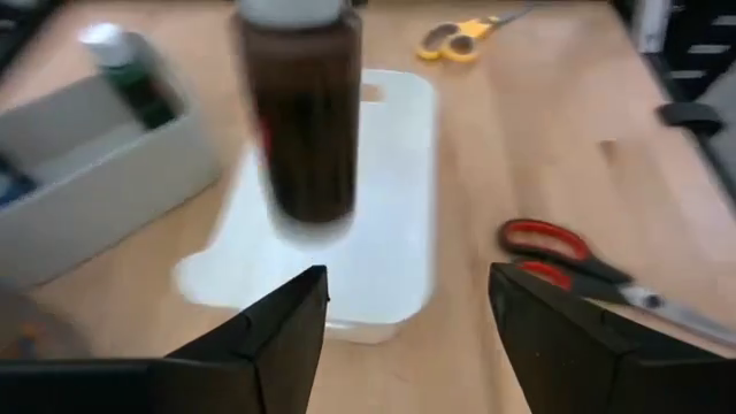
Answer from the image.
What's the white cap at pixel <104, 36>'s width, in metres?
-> 0.030 m.
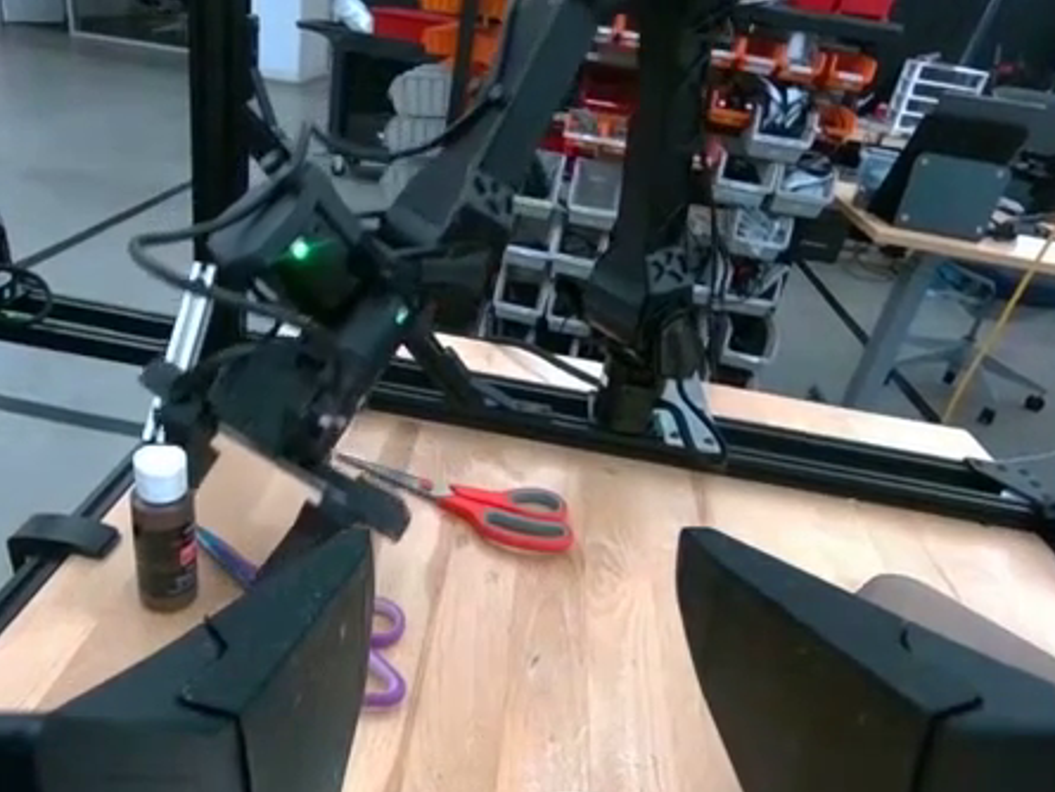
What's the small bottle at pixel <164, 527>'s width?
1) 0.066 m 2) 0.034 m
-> 2) 0.034 m
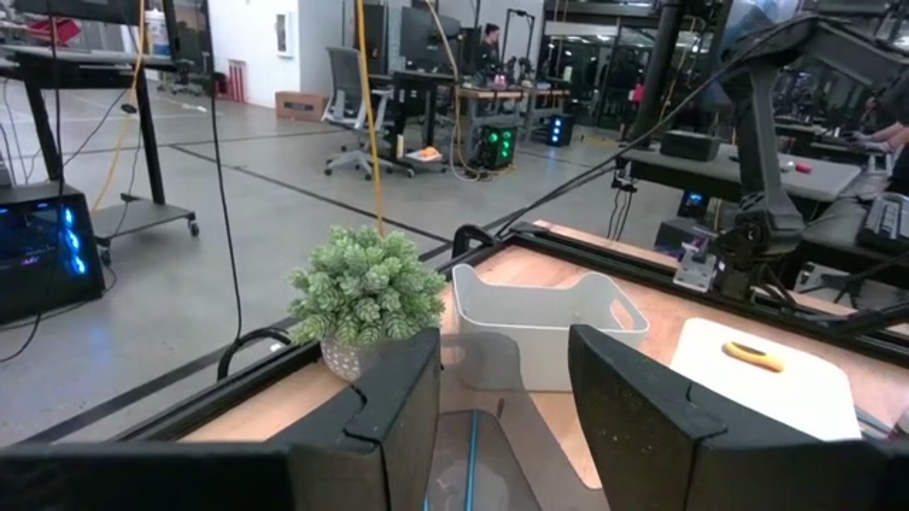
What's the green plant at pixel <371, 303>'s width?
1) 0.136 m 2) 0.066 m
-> 1) 0.136 m
